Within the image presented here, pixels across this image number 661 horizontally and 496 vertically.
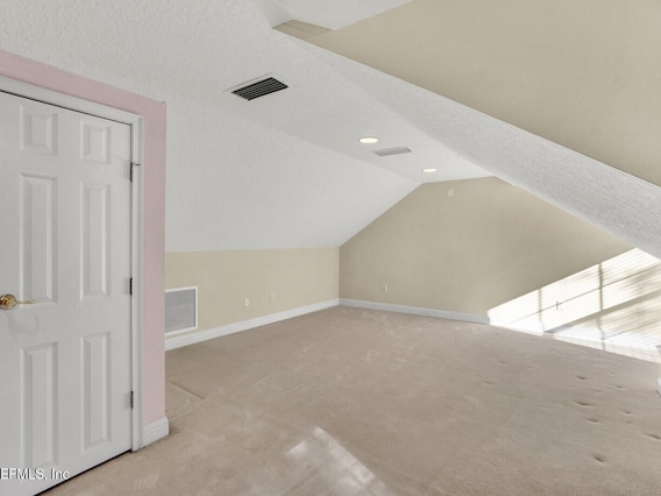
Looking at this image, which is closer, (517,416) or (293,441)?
(293,441)

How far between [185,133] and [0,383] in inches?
83.8

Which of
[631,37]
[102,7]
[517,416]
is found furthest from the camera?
[517,416]

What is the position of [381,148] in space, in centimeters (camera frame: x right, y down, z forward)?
(57, -114, 410)

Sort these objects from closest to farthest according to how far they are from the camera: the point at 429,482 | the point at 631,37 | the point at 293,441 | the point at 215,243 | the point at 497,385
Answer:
the point at 631,37
the point at 429,482
the point at 293,441
the point at 497,385
the point at 215,243

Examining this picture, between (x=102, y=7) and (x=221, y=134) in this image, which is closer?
(x=102, y=7)

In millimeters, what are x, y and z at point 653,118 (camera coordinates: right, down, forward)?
(860, -347, 983)

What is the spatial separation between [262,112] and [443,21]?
1903 mm

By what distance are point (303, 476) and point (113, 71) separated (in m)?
2.71

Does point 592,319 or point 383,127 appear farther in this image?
point 592,319

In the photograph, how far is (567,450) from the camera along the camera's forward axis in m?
2.41

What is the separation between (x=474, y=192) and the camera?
612cm

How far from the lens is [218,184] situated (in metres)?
3.74

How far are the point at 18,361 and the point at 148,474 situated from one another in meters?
0.95

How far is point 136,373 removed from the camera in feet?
7.31

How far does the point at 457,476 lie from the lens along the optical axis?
2.10 m

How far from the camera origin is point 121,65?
211 centimetres

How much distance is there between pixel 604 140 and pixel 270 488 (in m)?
2.16

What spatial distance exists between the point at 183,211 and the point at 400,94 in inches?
111

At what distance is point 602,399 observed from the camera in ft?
10.5

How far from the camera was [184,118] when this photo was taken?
9.27 feet

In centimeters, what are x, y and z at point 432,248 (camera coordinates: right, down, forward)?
(184, 1, 653)

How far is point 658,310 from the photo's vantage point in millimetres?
4791
